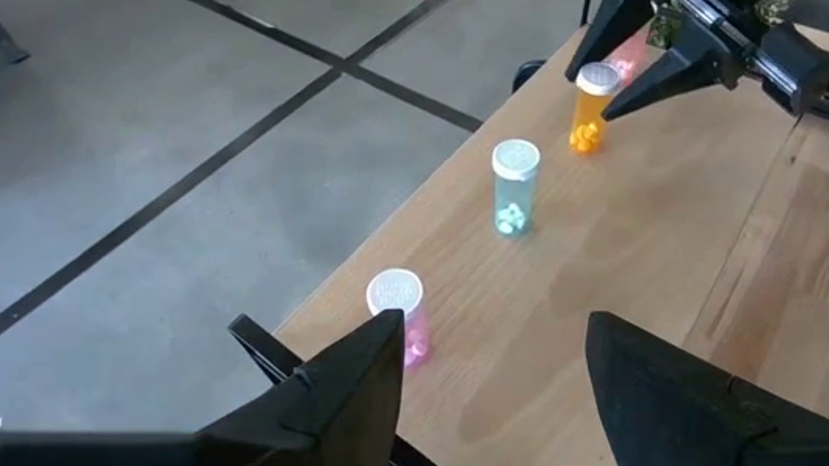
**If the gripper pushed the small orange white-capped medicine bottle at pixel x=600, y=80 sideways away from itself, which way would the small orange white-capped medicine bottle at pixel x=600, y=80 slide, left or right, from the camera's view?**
Right.

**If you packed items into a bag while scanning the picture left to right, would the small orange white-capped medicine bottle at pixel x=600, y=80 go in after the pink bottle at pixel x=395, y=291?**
Yes.

